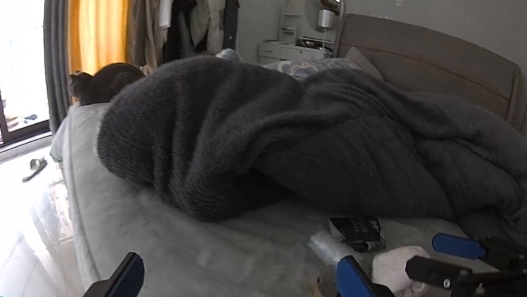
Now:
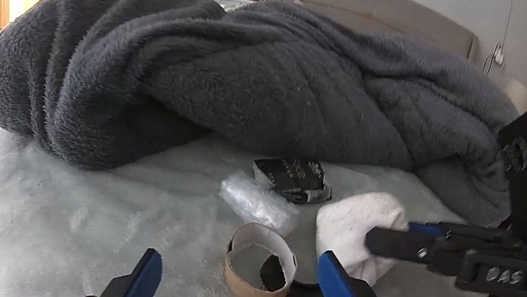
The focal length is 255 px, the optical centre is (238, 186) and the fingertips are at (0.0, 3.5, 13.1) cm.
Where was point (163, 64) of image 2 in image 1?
[271, 150]
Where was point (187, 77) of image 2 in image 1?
[288, 161]
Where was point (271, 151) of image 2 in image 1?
[343, 211]
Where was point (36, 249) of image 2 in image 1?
[172, 277]
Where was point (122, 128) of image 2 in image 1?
[235, 192]
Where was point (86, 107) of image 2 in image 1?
[216, 179]
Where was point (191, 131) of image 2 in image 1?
[281, 193]
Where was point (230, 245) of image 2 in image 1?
[318, 279]
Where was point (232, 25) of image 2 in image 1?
[315, 114]
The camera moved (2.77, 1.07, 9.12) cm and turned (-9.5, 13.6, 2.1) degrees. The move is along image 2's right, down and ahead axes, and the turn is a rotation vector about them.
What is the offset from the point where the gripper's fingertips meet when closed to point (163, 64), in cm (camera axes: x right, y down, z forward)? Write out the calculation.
Same point in image 1: (271, 150)
Lens distortion: too large to triangulate
Depth ~ 17.7 cm
Right of the camera ~ -5.9 cm
Down from the camera ~ -9.5 cm
From the fingertips = (right, down, depth) - fingertips = (-5.9, -9.5, 17.7) - (0.0, 3.5, 13.1) = (-5.9, -13.0, 4.6) cm
Between the fingers? no
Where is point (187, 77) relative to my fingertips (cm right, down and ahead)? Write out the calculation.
Same point in image 1: (288, 161)
Lens distortion: too large to triangulate
Depth ~ 18.9 cm
Right of the camera ~ -4.1 cm
Down from the camera ~ -8.7 cm
From the fingertips = (right, down, depth) - fingertips = (-4.1, -8.7, 18.9) - (0.0, 3.5, 13.1) = (-4.1, -12.2, 5.8) cm
Between the fingers? no
